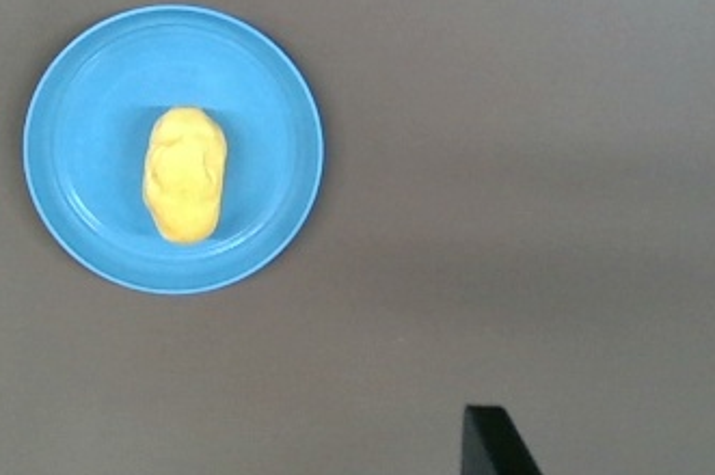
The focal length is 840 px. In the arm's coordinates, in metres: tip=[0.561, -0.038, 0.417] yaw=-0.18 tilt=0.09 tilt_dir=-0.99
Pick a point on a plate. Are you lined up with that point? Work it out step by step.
Plate: pixel (264, 106)
Where the gripper would land: (222, 101)
Error right in the image ≈ 0.028 m
Error up in the image ≈ -0.004 m
Image right, in the arm's axes = (cos(yaw), sin(yaw)) = (cos(-0.18), sin(-0.18)) = (0.984, -0.179)
Image up, in the arm's axes = (-sin(yaw), cos(yaw)) = (0.179, 0.984)
Move = error right · image right + error up · image up = 0.028 · (0.984, -0.179) + (-0.004) · (0.179, 0.984) = (0.027, -0.009) m
Target = tip + move = (0.561, -0.038) + (0.027, -0.009) = (0.588, -0.047) m
Length of the move = √(0.027² + (-0.009)²) = 0.028 m
Lined up (within 0.02 m)? 0.028 ≥ 0.02, so no
